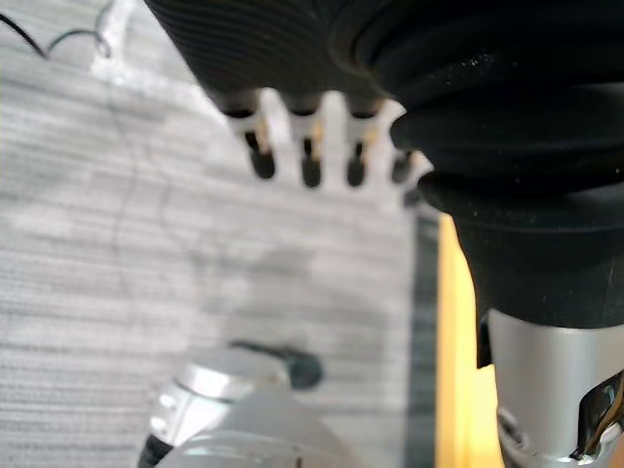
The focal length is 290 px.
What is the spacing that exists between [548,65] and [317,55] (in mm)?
52

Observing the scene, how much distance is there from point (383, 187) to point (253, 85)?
2.146 ft

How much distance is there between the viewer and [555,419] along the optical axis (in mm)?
113

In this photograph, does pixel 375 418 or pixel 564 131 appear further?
pixel 375 418

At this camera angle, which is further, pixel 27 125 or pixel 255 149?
pixel 27 125

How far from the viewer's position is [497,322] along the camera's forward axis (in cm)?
9.6

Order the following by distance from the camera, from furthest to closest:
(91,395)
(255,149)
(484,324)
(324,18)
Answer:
(91,395)
(255,149)
(484,324)
(324,18)

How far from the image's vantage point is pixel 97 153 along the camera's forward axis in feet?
1.737

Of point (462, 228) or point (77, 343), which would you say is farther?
point (77, 343)

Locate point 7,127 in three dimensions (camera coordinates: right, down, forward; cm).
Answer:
(-53.3, -19.5, 48.8)

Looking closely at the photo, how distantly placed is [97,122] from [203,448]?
0.598m

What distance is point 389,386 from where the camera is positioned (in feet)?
1.979

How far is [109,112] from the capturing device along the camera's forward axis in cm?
55.2

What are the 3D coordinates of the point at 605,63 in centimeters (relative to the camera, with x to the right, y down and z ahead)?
(5.9, -3.7, 6.1)

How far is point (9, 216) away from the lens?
18.28 inches

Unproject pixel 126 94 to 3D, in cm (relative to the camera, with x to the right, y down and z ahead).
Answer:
(-37.9, -28.7, 56.9)

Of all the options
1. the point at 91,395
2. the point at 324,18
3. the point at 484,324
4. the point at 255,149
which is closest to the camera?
the point at 324,18

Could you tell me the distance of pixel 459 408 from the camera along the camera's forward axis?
1.424 feet

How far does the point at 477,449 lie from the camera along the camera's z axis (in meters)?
0.420

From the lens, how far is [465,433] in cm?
42.4

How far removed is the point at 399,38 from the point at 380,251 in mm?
618

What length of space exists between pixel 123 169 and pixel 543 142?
2.089ft

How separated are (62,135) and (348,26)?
2.176 feet
